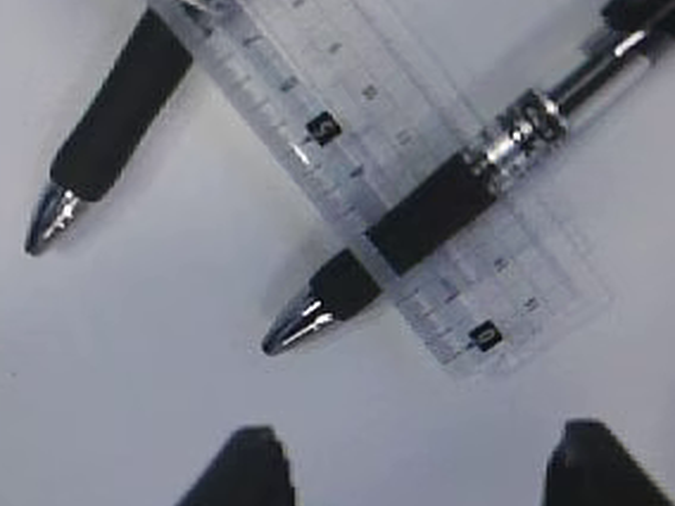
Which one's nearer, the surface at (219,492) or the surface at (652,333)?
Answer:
surface at (219,492)
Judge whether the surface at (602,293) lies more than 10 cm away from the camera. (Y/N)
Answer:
Y
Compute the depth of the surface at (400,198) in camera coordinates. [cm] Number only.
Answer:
22
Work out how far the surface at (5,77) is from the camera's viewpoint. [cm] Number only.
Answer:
22
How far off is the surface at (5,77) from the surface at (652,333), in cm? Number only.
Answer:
13
